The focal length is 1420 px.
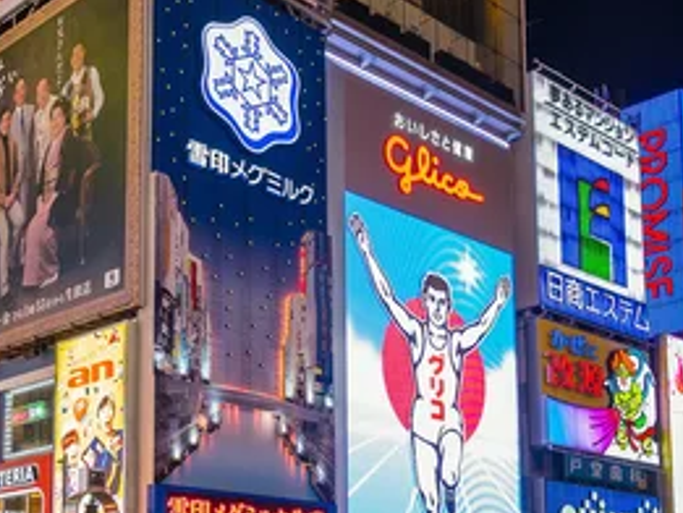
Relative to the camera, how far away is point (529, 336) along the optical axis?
45250mm

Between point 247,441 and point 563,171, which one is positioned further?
point 563,171

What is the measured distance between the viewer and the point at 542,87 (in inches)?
1885

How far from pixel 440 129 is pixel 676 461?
53.6 ft

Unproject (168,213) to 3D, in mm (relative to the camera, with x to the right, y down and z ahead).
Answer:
(-3994, -995, 32927)

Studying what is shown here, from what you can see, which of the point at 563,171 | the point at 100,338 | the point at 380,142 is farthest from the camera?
the point at 563,171

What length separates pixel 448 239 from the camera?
41737 mm

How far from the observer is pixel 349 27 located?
4021 centimetres

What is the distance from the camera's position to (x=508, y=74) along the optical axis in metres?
47.4

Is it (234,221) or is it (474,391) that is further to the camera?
(474,391)

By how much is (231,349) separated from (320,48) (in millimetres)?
9780

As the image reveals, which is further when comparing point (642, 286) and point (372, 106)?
point (642, 286)

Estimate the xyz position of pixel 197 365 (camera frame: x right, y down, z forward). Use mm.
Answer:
(-3328, 2513, 32804)

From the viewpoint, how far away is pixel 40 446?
35182 millimetres

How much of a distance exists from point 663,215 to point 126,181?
2804 cm

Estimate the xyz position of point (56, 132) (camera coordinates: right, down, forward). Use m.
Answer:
(-7.22, -3.14, 36.07)

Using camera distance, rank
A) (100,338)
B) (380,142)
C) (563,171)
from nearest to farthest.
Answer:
(100,338)
(380,142)
(563,171)

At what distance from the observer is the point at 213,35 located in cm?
3551

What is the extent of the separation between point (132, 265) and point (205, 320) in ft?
7.18

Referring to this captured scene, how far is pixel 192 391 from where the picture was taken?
32.4 metres

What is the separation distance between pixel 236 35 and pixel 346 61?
16.9 ft

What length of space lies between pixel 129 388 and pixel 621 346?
2270 cm

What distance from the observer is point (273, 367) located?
34.5m
